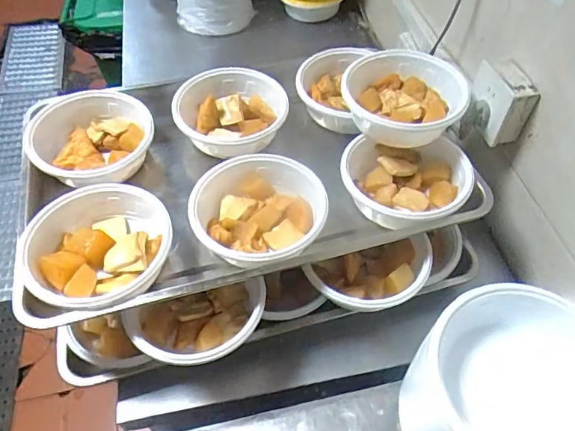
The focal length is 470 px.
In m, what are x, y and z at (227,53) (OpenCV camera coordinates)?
(-0.160, -0.435, 1.272)

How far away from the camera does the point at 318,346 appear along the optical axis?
641mm

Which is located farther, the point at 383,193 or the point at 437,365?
the point at 383,193

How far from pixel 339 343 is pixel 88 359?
0.323m

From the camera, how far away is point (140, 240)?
1.879 ft

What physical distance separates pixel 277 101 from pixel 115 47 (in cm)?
146.7

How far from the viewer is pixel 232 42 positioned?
1.240m

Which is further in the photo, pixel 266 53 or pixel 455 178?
pixel 266 53

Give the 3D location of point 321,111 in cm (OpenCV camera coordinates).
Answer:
(5.4, -16.5, 75.4)

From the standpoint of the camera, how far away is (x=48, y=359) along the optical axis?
153.5 cm

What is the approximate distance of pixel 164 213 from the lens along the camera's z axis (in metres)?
0.638

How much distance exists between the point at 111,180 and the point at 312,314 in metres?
0.322

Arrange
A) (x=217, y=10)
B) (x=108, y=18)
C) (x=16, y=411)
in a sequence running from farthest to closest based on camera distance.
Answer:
(x=108, y=18)
(x=16, y=411)
(x=217, y=10)

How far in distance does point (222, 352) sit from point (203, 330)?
0.055 meters

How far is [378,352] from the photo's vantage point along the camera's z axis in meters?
0.646

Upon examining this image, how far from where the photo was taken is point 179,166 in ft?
2.354

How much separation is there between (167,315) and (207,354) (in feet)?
0.285

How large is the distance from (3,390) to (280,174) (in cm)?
136.4

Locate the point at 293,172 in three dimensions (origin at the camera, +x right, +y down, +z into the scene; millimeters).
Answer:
(8, -60, 651)

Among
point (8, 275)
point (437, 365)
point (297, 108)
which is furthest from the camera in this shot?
point (8, 275)

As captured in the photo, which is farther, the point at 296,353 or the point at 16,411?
the point at 16,411

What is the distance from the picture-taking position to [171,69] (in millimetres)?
1286

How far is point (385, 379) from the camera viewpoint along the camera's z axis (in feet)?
2.107
